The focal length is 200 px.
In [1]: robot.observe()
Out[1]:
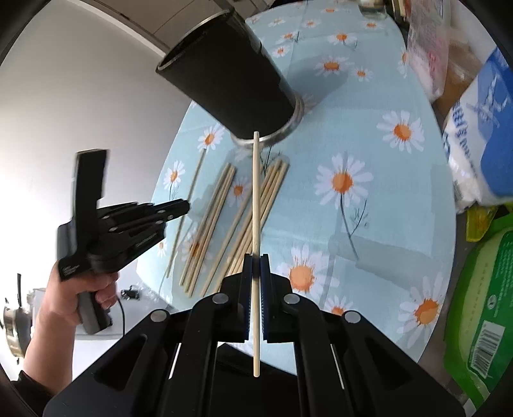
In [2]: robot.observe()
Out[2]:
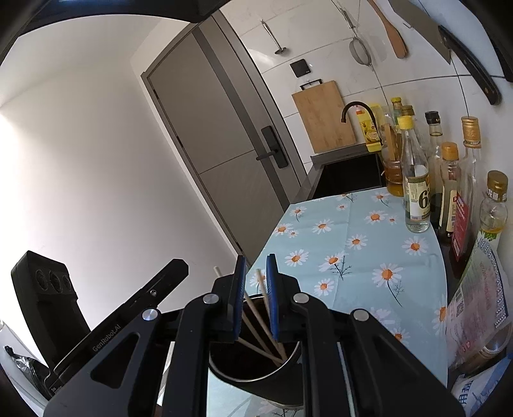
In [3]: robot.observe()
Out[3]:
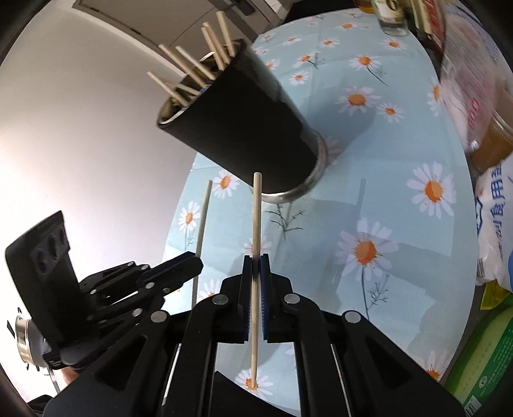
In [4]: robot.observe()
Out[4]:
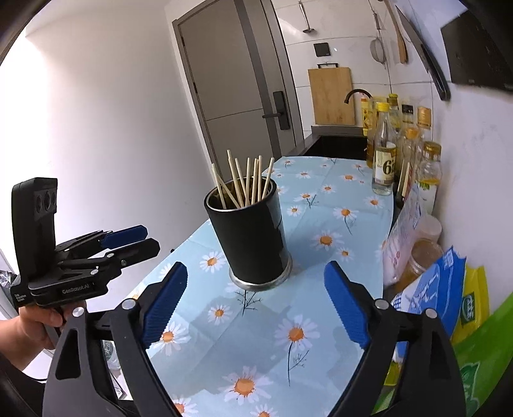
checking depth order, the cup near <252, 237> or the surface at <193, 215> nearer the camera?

the cup near <252, 237>

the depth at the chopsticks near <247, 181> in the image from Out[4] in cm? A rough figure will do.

32 centimeters

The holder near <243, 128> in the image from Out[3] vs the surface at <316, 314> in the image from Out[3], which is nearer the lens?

the surface at <316, 314> in the image from Out[3]

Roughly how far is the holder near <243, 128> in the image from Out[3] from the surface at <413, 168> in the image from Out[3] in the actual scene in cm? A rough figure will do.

18 centimeters

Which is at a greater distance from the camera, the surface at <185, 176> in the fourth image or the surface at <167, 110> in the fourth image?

the surface at <185, 176> in the fourth image

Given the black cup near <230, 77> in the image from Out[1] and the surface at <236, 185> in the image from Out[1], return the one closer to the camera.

the black cup near <230, 77> in the image from Out[1]

